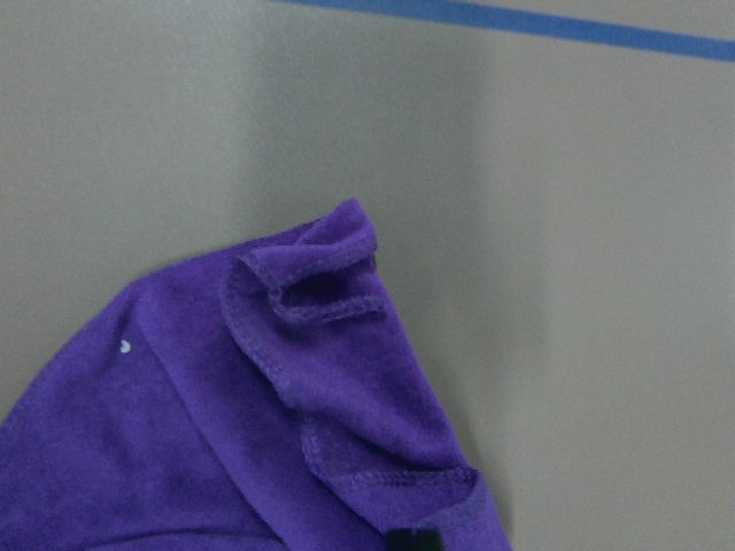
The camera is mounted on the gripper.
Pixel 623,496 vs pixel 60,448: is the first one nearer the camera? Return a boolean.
False
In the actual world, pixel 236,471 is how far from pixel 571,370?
Approximately 5.7 inches.
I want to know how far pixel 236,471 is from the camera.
Approximately 7.4 inches.
